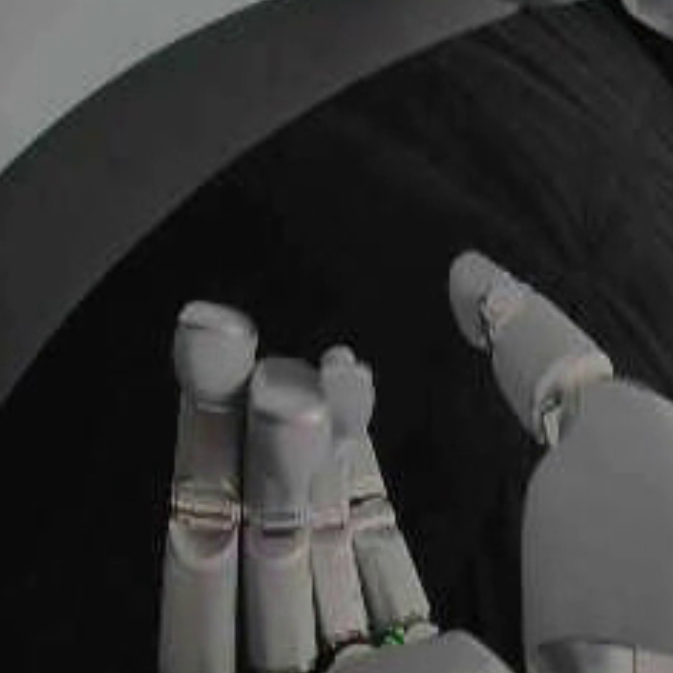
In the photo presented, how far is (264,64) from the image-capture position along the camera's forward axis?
0.28m

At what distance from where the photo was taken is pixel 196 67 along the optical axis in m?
0.23

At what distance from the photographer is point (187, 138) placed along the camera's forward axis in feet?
0.89

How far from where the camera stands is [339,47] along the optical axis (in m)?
0.34

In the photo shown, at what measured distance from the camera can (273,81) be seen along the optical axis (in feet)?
1.01

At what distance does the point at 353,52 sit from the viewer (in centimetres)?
36.7

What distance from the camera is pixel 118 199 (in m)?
0.25

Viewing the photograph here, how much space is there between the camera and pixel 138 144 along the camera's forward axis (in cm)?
23.5
